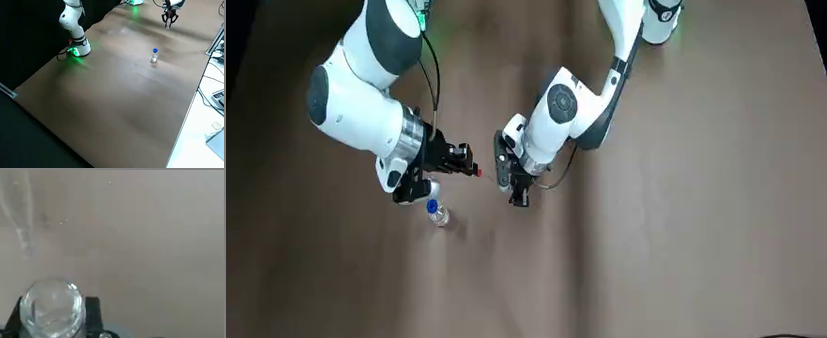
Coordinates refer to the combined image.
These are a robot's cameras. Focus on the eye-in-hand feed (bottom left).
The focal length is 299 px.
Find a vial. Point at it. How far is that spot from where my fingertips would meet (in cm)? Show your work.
Where the fingertips would meet: pixel (60, 313), depth: about 15.6 cm
Vial: pixel (52, 311), depth: about 12.9 cm
Forward = object depth - fingertip depth = 12.9 - 15.6 = -2.7 cm
Right of the fingertips: about -0.2 cm
Down from the fingertips: about -0.9 cm
Total distance = sqrt(forward^2 + right^2 + down^2) = sqrt((-2.7)^2 + (-0.2)^2 + (-0.9)^2) = 2.9 cm
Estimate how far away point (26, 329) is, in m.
0.126
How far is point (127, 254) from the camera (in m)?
0.307
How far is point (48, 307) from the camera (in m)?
0.130
